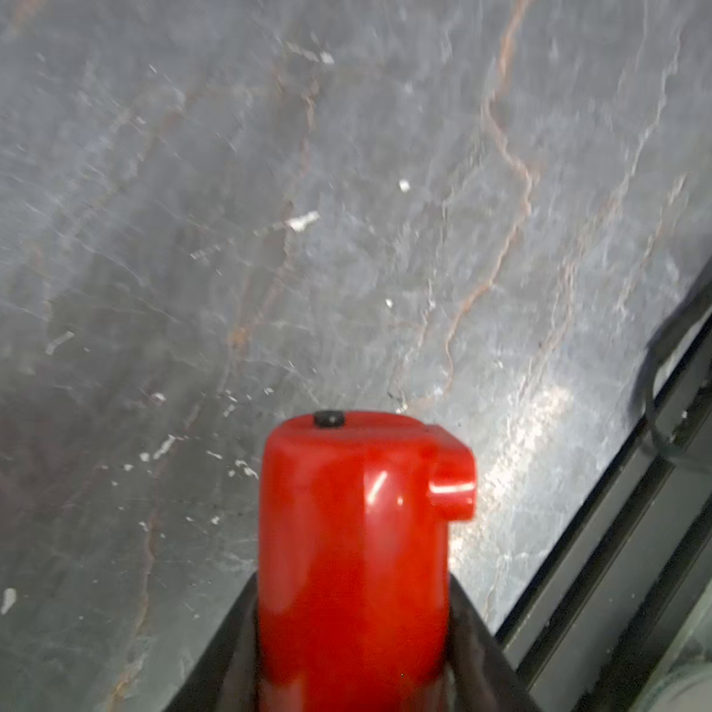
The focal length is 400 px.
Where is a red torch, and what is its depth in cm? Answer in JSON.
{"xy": [356, 524], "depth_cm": 6.5}
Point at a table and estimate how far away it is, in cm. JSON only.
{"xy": [35, 247], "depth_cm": 20.5}
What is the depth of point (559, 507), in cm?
19.0
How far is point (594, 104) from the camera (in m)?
0.207
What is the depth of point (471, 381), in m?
0.195
